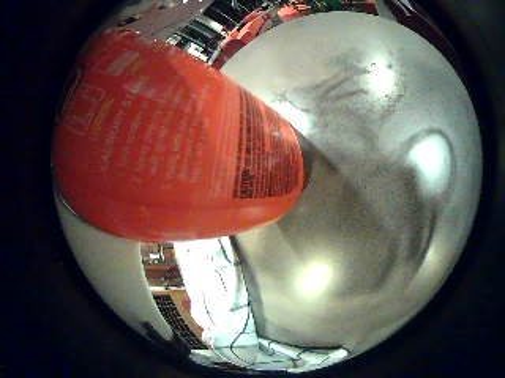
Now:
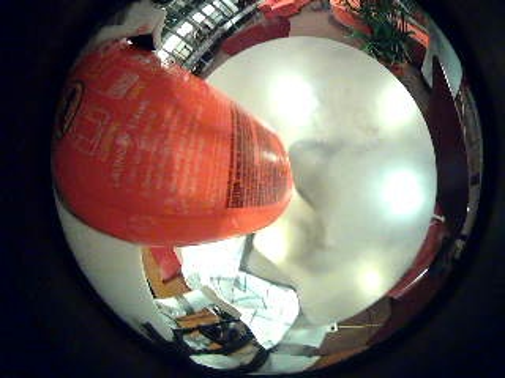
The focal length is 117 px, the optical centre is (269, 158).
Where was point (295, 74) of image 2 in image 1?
[250, 71]
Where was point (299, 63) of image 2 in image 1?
[252, 60]
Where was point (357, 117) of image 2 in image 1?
[349, 63]
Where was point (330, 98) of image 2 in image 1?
[298, 65]
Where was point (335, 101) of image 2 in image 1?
[306, 64]
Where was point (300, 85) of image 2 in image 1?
[258, 77]
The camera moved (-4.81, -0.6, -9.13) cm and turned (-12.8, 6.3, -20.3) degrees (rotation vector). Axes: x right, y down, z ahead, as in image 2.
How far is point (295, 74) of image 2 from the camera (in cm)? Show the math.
Match in image 1: (250, 71)
Lens distortion: too large to triangulate
Depth ≈ 23.2 cm
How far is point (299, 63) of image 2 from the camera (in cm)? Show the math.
Match in image 1: (252, 60)
Lens distortion: too large to triangulate
Depth ≈ 23.6 cm
